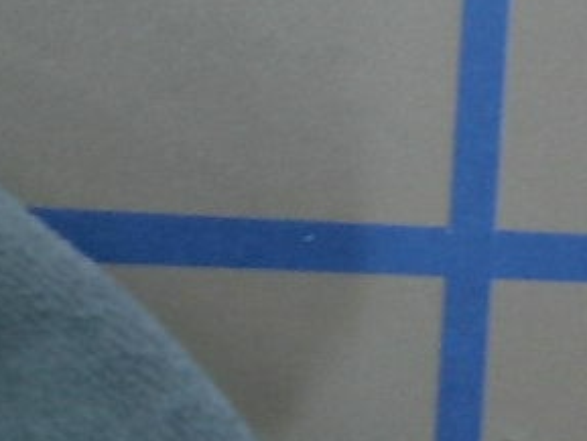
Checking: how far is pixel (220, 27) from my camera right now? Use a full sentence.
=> The depth at pixel (220, 27) is 178 millimeters.
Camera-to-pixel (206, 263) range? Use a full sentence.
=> Relative to the camera, pixel (206, 263) sits at a depth of 181 millimeters.
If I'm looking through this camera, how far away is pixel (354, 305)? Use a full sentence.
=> In camera coordinates, pixel (354, 305) has a depth of 189 millimeters.
